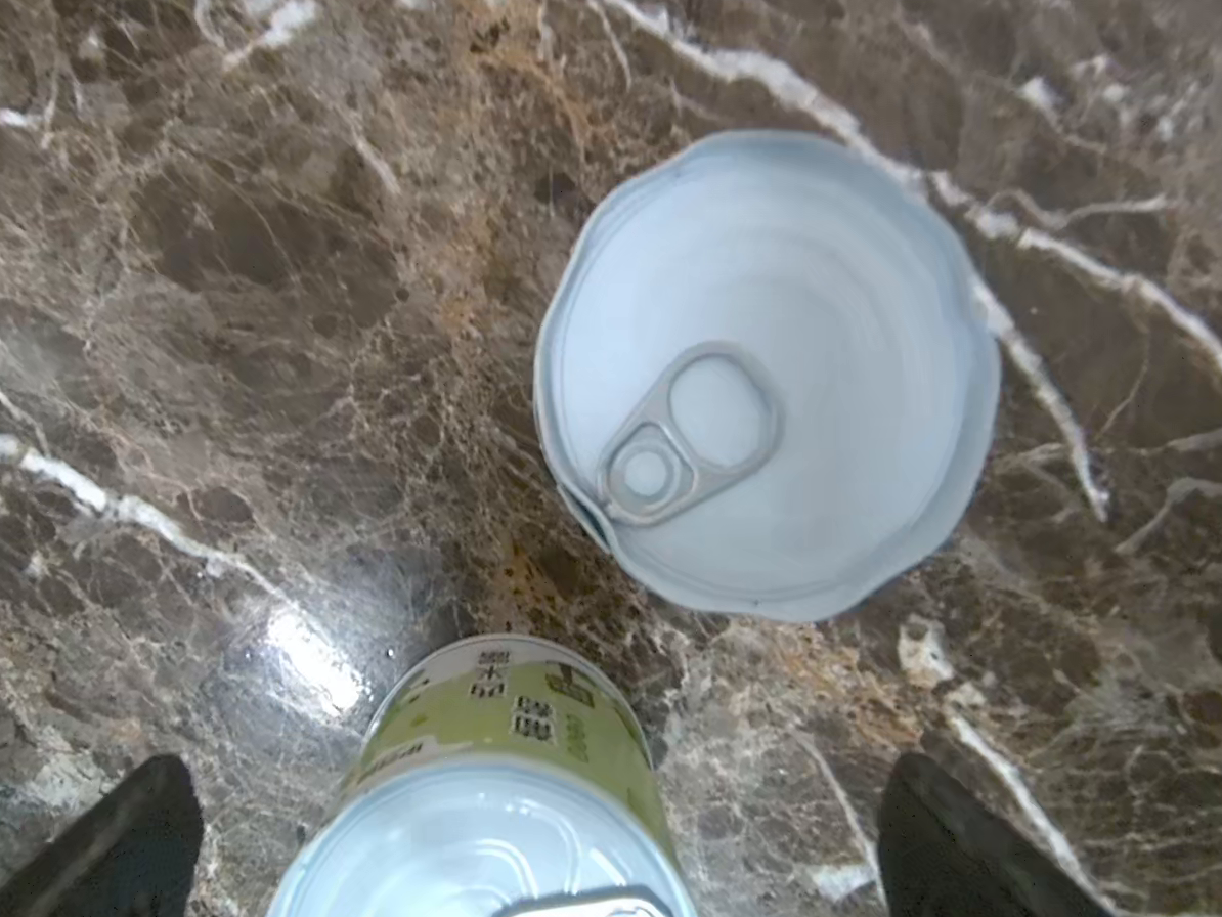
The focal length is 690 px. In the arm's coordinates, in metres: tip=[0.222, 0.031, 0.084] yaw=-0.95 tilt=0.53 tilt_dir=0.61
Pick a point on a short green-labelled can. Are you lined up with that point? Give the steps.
Short green-labelled can: pixel (483, 857)
Spot straight below the gripper: (526, 738)
Offset right in the image ≈ -0.007 m
Offset up in the image ≈ -0.016 m
Image right, in the arm's axes = (cos(yaw), sin(yaw)) = (cos(-0.95), sin(-0.95)) = (0.582, -0.813)
Image up, in the arm's axes = (-sin(yaw), cos(yaw)) = (0.813, 0.582)
Move = offset right * image right + offset up * image up = -0.007 * (0.582, -0.813) + (-0.016) * (0.813, 0.582) = (-0.017, -0.004) m
Target = tip + move = (0.222, 0.031) + (-0.017, -0.004) = (0.205, 0.027) m
Length of the move = sqrt((-0.017)^2 + (-0.004)^2) = 0.017 m
Lined up (within 0.02 m)? 0.017 < 0.02, so yes
